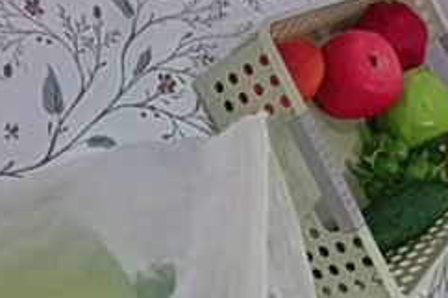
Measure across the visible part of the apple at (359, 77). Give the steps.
Actual size ≈ 7.2 cm
Opposite edges: (359, 30), (359, 117)
Size in pixels = 117 - 30 = 87 px
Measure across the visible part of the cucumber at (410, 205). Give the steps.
Actual size ≈ 3.9 cm
Opposite edges: (402, 190), (425, 232)
Size in pixels = sqrt((425 - 402)^2 + (232 - 190)^2) = 48 px
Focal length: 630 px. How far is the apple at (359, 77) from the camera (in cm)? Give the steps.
Distance from the camera = focal length * actual size / size in pixels = 630 * 7.2 / 87 = 52.1 cm
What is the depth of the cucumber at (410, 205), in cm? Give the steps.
Distance from the camera = focal length * actual size / size in pixels = 630 * 3.9 / 48 = 51.2 cm
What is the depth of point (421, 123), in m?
0.536
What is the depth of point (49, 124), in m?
0.345
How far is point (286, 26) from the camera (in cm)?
42.2
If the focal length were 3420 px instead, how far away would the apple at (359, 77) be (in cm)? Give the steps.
Distance from the camera = focal length * actual size / size in pixels = 3420 * 7.2 / 87 = 283.0 cm
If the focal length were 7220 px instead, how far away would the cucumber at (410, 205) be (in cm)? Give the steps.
Distance from the camera = focal length * actual size / size in pixels = 7220 * 3.9 / 48 = 586.6 cm
